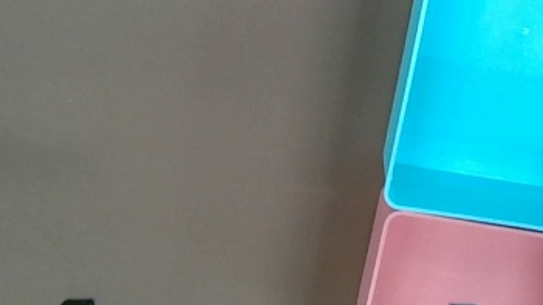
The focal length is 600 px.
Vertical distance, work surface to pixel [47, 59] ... 0.0 cm
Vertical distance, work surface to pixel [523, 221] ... 9.2 cm
